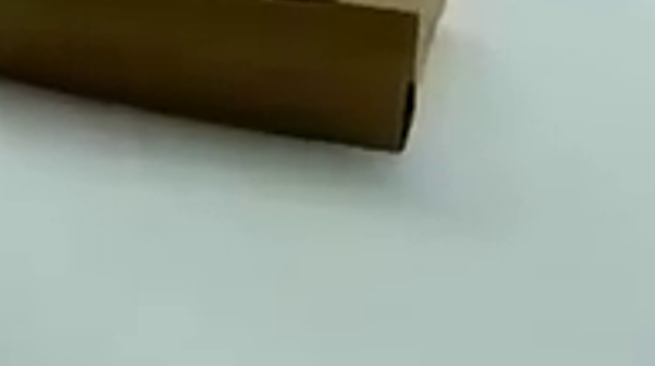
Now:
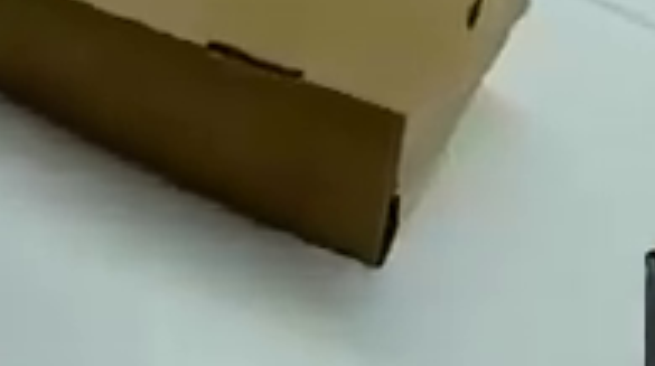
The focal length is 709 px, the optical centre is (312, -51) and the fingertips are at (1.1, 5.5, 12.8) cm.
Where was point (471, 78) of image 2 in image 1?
[441, 1]
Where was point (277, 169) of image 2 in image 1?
[304, 89]
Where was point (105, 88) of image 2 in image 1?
[145, 56]
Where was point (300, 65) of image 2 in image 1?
out of view
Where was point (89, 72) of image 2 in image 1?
[133, 42]
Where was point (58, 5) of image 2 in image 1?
out of view
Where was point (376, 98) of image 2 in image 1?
[396, 6]
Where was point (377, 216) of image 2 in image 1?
[396, 109]
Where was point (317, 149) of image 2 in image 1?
[342, 63]
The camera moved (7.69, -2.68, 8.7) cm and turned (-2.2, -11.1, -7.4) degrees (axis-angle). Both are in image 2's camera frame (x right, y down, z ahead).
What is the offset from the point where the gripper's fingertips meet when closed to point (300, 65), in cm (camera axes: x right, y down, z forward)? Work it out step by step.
Same point in image 1: out of view, so can't triangulate
Depth ≈ 25.1 cm
Right of the camera = (x - centre x) * depth / focal length = (300 - 312) * 25.1 / 709 = -0.4 cm
Down from the camera = (y - centre y) * depth / focal length = (65 - (-51)) * 25.1 / 709 = 4.1 cm
Offset = (right, down, depth) - fingertips = (-0.4, 4.1, 25.1) - (1.1, 5.5, 12.8) = (-1.5, -1.4, 12.3) cm
Would the fingertips close on that exact spot? no
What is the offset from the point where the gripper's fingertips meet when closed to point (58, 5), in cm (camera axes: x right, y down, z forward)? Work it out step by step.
Same point in image 1: out of view, so can't triangulate
Depth ≈ 29.5 cm
Right of the camera ≈ -11.1 cm
Down from the camera ≈ 2.4 cm
Offset = (right, down, depth) - fingertips = (-11.1, 2.4, 29.5) - (1.1, 5.5, 12.8) = (-12.2, -3.1, 16.7) cm
Would the fingertips close on that exact spot? no
